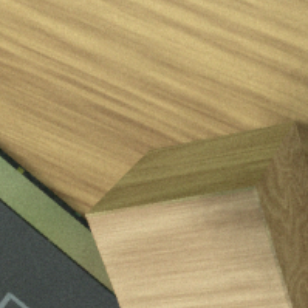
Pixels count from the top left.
How far back from the lens is the cube at column 217, row 248?
(A) 17.0 centimetres
(B) 38.9 centimetres
(C) 25.7 centimetres
A
What distance separates the point at column 217, row 253 from the camera?
(A) 17.0 centimetres
(B) 24.9 centimetres
(C) 11.7 centimetres
A
What's the straight distance from the point at column 135, row 249 over to the cube at column 217, row 248?
1.9 centimetres.
Checking: how far is the point at column 172, row 215 from my camera right now?
(A) 3.9 centimetres
(B) 35.6 centimetres
(C) 8.2 centimetres
(D) 17.1 centimetres
D
Please identify which of the point at column 96, row 121 and the point at column 135, row 249 is nearest the camera.
(A) the point at column 135, row 249
(B) the point at column 96, row 121
A
How far from the camera would you say the point at column 222, row 60 is?
(A) 19.8 centimetres
(B) 31.5 centimetres
A
